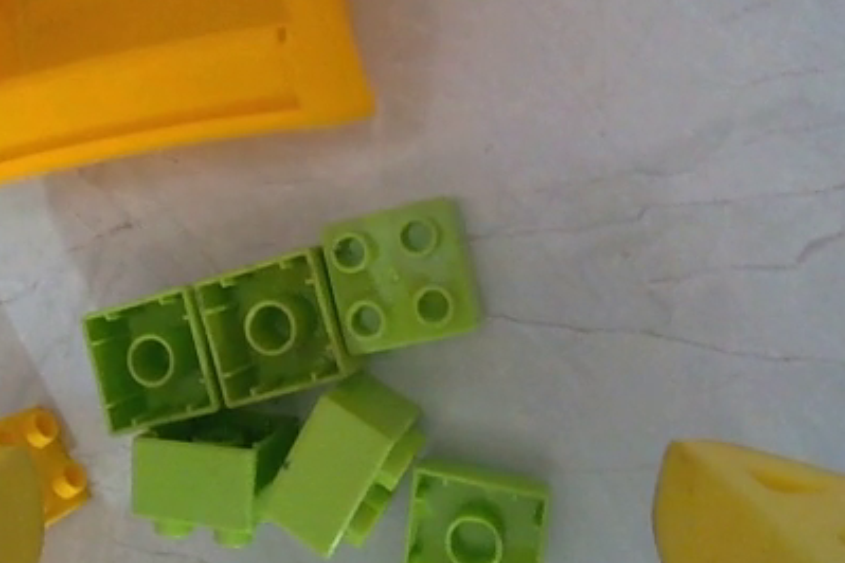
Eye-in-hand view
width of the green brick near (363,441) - 4.0 cm
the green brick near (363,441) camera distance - 18.2 cm
